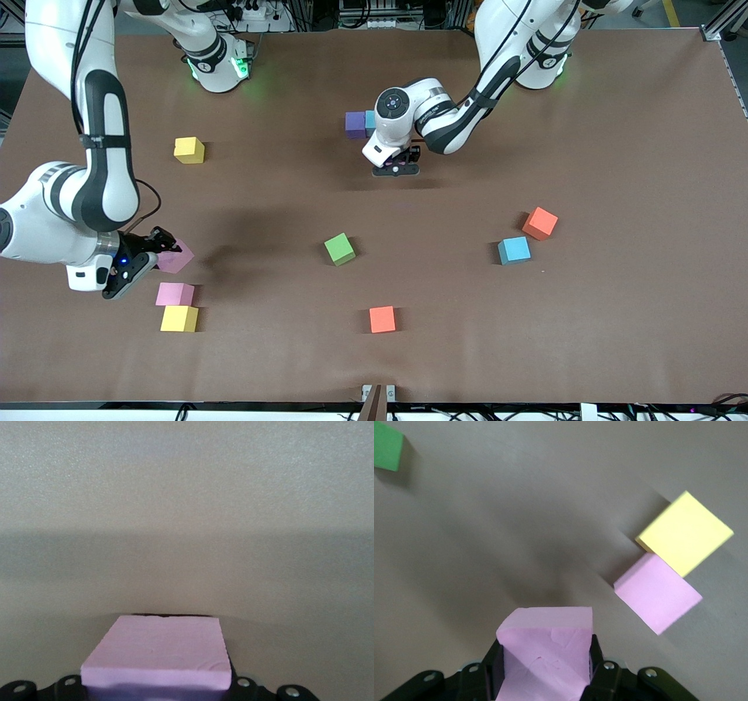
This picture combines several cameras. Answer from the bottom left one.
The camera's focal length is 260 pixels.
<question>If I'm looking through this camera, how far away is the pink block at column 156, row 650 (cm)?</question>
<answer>Approximately 11.6 centimetres.</answer>
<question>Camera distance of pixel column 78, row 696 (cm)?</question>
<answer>9.7 centimetres or so.</answer>
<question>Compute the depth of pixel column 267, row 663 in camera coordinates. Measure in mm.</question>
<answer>It's about 169 millimetres away.</answer>
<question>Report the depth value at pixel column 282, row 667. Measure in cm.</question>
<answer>It's 17.0 centimetres away.</answer>
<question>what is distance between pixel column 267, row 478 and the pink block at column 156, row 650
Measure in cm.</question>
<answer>I'd say 10.9 centimetres.</answer>
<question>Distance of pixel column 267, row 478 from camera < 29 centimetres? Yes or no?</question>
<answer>yes</answer>
